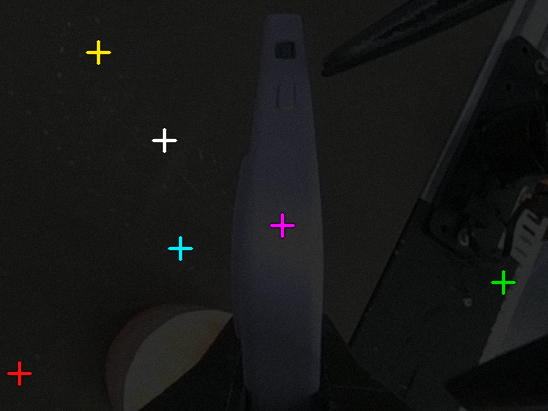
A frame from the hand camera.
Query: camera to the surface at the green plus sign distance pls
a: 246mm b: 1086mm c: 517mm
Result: c: 517mm
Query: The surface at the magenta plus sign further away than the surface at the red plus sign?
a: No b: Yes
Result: a: No
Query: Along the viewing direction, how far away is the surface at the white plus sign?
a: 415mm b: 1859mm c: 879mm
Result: a: 415mm
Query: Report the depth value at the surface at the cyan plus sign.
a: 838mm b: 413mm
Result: b: 413mm
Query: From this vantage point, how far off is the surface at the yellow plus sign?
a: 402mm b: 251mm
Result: a: 402mm
